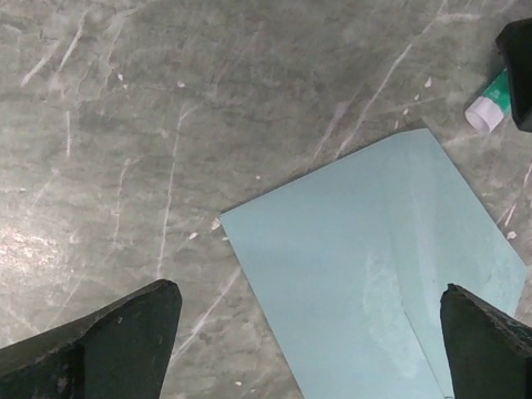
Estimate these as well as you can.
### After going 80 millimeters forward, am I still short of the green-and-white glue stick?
Yes.

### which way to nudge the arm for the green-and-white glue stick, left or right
Right.

